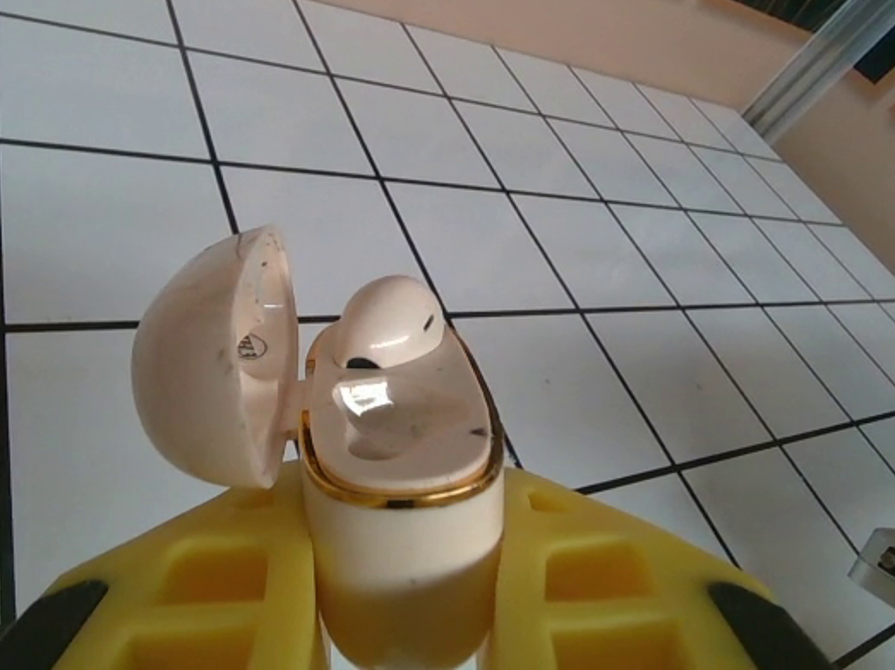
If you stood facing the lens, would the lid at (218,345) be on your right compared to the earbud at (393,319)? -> yes
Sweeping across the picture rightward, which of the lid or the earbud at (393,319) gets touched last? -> the earbud
